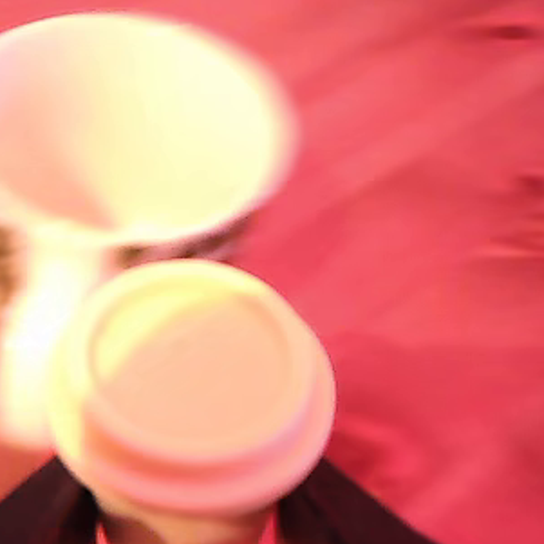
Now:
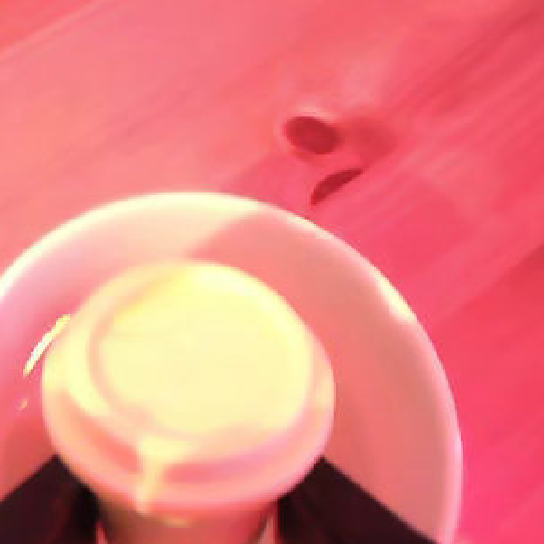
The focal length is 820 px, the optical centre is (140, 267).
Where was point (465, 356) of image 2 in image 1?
[323, 243]
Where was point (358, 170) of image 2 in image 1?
hidden
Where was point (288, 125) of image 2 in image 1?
hidden
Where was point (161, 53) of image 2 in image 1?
hidden
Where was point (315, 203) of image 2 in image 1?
hidden
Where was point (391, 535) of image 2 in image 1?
on the gripper
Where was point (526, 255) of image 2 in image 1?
[367, 185]
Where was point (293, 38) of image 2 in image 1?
hidden
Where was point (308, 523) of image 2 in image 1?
on the gripper
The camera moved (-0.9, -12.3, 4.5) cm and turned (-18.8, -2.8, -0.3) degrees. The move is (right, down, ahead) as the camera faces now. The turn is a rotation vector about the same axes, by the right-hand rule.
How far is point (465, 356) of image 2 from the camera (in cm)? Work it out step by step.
In image 1: (323, 243)
Lens distortion: small
With the camera's turn undone = (323, 243) rotated by (18.8, 2.8, 0.3) degrees = (381, -40)
Disparity in y = -40 - 356 = -396 px
Pixels from centre = -40 - 267 = -307 px
Depth = (focal length * move down - pixels from centre * move ahead) / disparity = (820 * (-12.3) - (-307) * 4.5) / (-396) = (-10086 - (-1381.5)) / (-396) = -8704.5 / (-396) = 22.0 cm
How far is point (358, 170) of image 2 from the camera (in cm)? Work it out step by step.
In image 1: hidden, so can't triangulate
Depth: about 23.8 cm
